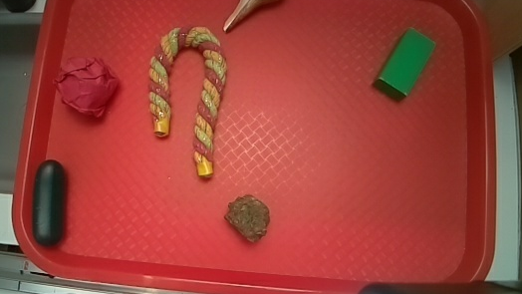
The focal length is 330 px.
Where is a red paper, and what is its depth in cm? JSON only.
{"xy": [86, 82], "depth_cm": 26.3}
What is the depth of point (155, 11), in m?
0.303
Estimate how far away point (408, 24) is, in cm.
29.3
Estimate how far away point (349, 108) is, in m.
0.288
